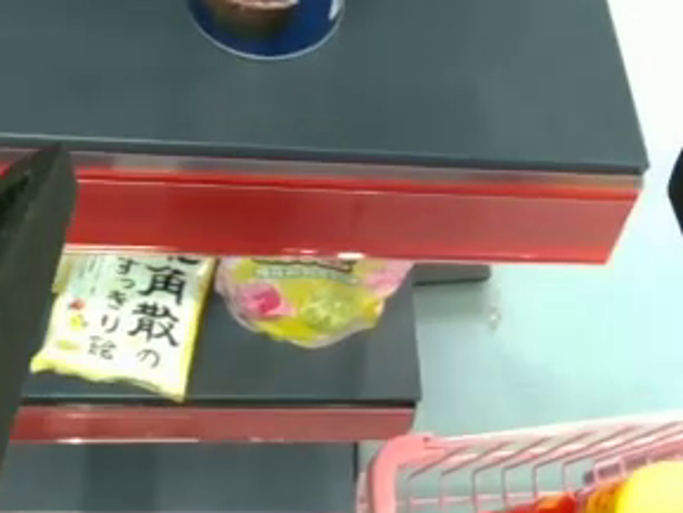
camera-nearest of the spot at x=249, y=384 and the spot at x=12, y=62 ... the spot at x=12, y=62
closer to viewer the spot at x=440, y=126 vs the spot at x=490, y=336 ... the spot at x=440, y=126
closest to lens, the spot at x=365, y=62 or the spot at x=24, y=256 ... the spot at x=24, y=256
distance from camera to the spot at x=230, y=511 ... 100.6 centimetres
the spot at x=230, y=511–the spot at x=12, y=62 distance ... 81.5 centimetres
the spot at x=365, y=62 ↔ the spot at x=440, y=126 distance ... 4.2 centimetres
